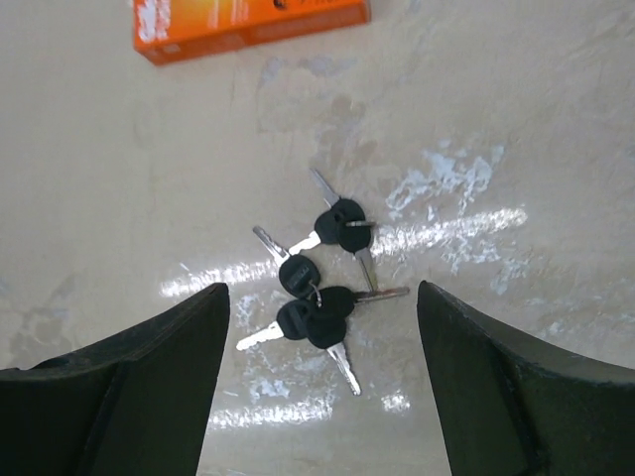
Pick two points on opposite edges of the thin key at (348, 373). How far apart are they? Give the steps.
True size ≈ 3.6 cm
Opposite edges: (334, 345), (359, 394)
Size in the image = √((359 − 334)² + (394 − 345)²) = 55 px
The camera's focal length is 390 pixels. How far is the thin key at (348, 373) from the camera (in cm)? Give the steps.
Depth = focal length × true size ÷ size in the image = 390 × 3.6 ÷ 55 = 25.5 cm
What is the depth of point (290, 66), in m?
0.282
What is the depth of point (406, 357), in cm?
24.8
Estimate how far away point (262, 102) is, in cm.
28.6
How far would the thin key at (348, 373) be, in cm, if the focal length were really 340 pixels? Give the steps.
Depth = focal length × true size ÷ size in the image = 340 × 3.6 ÷ 55 = 22.3 cm
